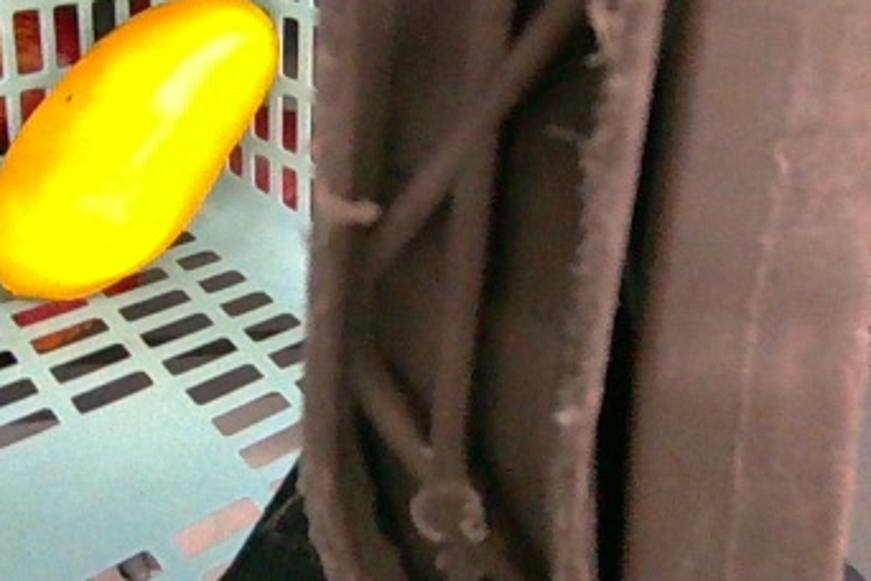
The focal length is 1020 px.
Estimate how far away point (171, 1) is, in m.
0.327
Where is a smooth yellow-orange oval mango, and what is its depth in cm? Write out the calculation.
Location: (115, 161)
Edge pixels: (54, 92), (203, 198)
Span in pixels = sqrt((203 - 54)**2 + (198 - 92)**2) = 183 px
True span ~ 5.5 cm
Distance from the camera = focal length * true span / span in pixels = 1020 * 5.5 / 183 = 30.7 cm
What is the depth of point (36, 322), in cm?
30.5
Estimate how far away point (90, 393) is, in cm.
28.0
